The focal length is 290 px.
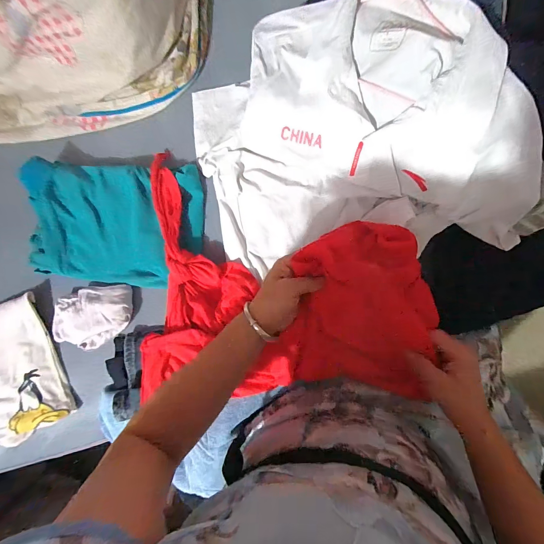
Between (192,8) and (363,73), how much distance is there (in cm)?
35.1

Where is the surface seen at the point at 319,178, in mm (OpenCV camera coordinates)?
(75, -148, 462)

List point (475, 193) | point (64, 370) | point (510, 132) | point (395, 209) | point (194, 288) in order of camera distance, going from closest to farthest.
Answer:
1. point (510, 132)
2. point (475, 193)
3. point (395, 209)
4. point (194, 288)
5. point (64, 370)

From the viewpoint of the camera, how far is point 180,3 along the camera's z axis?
1.649 ft

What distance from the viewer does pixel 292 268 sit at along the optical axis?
0.350m

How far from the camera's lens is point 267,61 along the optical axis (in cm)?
43.2

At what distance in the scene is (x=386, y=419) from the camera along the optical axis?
37.3cm

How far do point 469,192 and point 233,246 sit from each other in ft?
1.141

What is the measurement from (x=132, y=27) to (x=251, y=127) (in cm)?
23.7

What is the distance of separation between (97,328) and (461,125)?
60.7 cm

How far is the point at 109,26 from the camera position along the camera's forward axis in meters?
0.441

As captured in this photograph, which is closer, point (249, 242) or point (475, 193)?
point (475, 193)

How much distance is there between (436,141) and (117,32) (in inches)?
19.58

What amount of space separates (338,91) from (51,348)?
655 mm

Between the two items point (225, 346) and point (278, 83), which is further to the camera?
point (278, 83)

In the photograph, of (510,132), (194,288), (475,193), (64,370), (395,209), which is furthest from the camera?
(64,370)

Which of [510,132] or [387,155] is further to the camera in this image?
[387,155]

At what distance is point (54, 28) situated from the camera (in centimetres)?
44.0

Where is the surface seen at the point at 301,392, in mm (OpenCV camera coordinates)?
(45, 181, 439)

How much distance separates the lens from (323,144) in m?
0.446

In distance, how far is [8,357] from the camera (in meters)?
0.538

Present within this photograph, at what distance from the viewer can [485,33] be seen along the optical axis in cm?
31.3

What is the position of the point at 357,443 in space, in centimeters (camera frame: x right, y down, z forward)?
(9.7, 19.4, 33.0)
